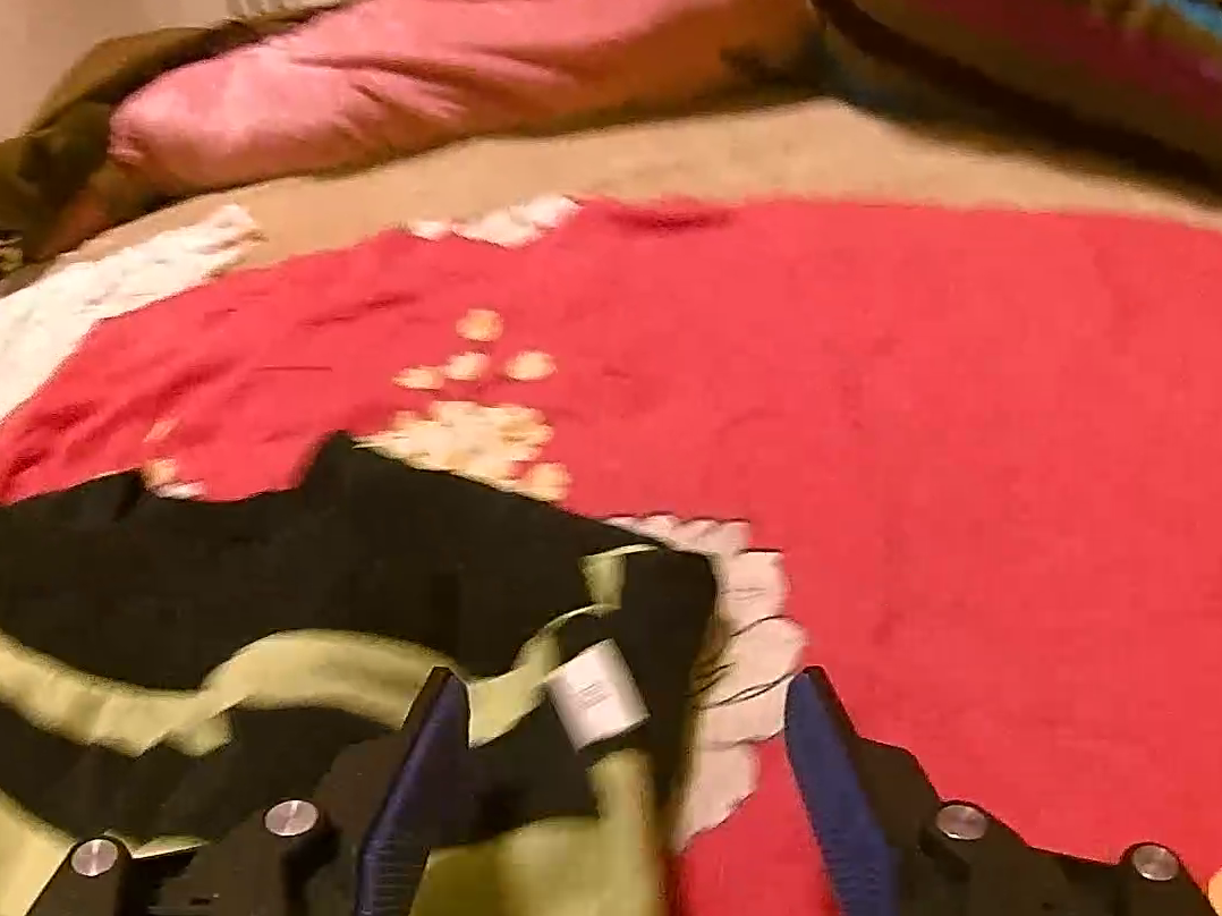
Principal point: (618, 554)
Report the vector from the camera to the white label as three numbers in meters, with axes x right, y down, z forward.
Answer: [-0.004, 0.040, 0.154]
